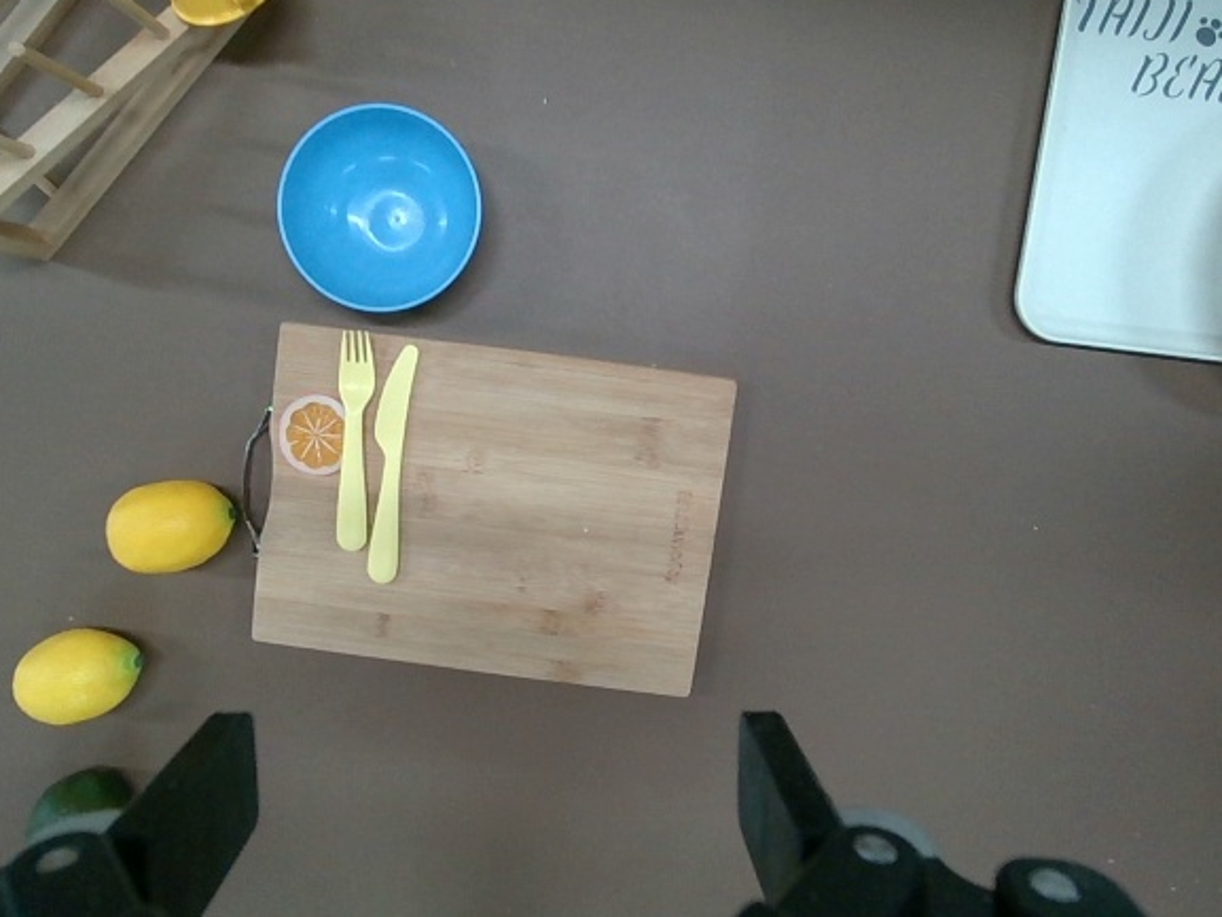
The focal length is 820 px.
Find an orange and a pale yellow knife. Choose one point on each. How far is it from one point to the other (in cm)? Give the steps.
Orange: at (312, 422), depth ≈ 58.9 cm
Pale yellow knife: at (390, 420), depth ≈ 58.4 cm
Difference in the image plane ≈ 5.7 cm
Depth difference = 58.9 − 58.4 = 0.5 cm
Total distance = √(difference in the image plane² + depth difference²) = √(5.7² + 0.5²) = 5.7 cm
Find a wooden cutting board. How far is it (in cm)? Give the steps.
Location: (560, 475)
Opposite edges: (274, 481), (713, 539)
Size in the image = √((713 − 274)² + (539 − 481)²) = 443 px
Real size ≈ 32.0 cm
Distance from the camera = focal length × real size / size in the image = 820 × 32.0 / 443 = 59.2 cm
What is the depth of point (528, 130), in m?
0.58
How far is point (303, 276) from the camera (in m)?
0.59
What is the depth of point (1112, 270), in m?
0.58
